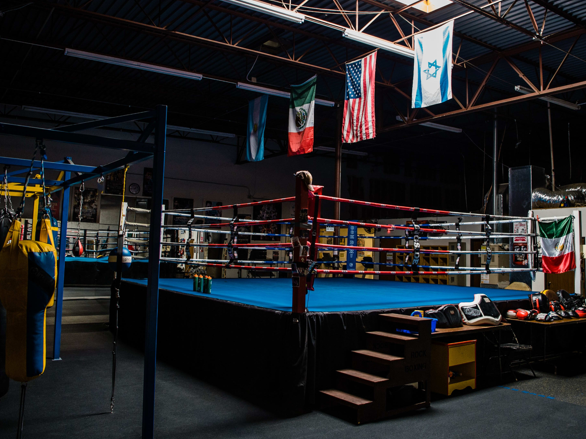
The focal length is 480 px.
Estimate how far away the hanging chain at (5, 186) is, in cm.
338.5
